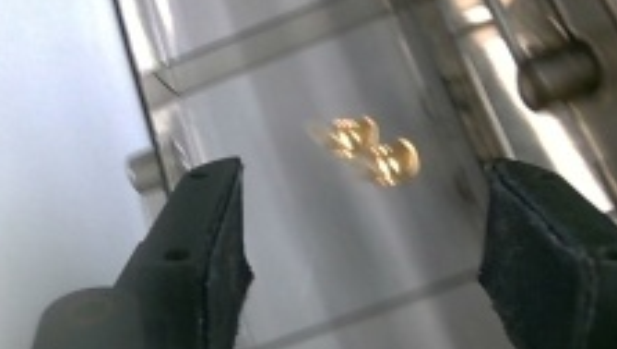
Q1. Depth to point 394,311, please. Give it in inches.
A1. 6.7 in

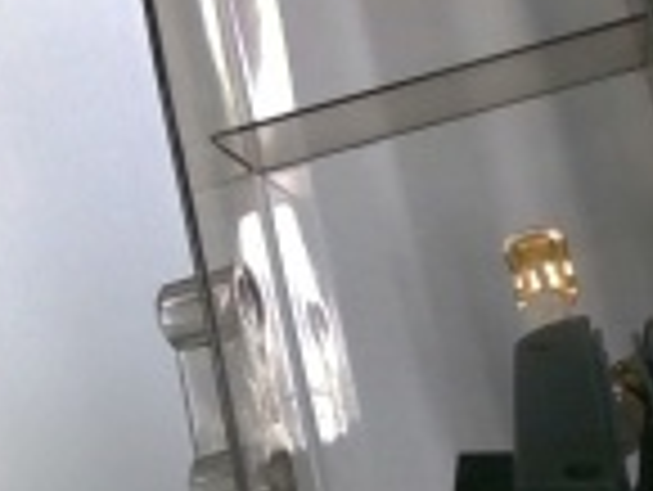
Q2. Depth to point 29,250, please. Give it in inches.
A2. 8.0 in

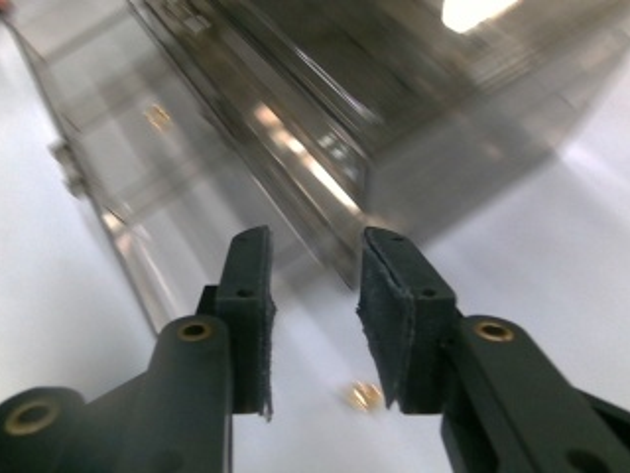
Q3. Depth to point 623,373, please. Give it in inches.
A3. 7.3 in

